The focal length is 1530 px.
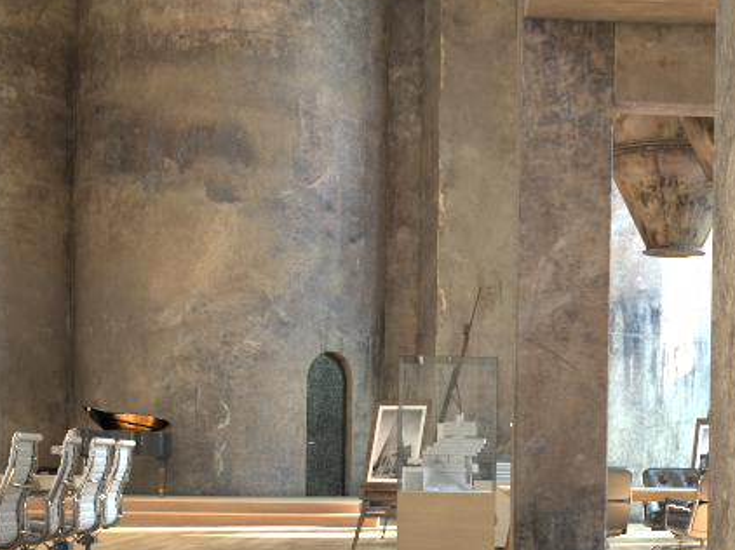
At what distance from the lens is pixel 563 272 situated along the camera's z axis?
1020cm

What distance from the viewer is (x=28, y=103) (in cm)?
2536

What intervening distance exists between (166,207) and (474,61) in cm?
801

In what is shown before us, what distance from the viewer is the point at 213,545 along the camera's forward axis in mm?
16004

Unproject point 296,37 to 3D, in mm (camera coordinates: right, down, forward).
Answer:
(-1027, -3584, 24578)

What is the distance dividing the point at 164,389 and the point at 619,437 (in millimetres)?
6982

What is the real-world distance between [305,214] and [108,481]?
45.4 ft

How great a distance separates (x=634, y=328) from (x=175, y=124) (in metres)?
7.64

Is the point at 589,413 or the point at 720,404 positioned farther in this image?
the point at 589,413

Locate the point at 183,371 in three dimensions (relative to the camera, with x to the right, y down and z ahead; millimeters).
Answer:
(-2764, 1494, 23793)

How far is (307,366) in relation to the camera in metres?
24.1

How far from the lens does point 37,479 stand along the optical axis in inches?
369

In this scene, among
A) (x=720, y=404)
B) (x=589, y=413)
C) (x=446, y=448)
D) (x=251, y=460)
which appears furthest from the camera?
(x=446, y=448)

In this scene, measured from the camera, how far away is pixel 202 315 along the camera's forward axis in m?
23.8

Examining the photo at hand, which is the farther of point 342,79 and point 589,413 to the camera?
point 342,79

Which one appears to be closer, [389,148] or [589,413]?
[589,413]

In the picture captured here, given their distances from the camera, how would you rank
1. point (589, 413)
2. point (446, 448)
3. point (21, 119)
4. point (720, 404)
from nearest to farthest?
point (720, 404) → point (589, 413) → point (21, 119) → point (446, 448)

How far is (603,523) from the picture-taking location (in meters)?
9.98

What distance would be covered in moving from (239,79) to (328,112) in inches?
57.0

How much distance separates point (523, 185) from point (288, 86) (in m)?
14.5

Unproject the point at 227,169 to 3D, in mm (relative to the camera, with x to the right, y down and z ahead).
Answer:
(-2078, -1544, 24111)

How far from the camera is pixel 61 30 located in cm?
2606

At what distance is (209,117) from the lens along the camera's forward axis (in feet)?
79.4
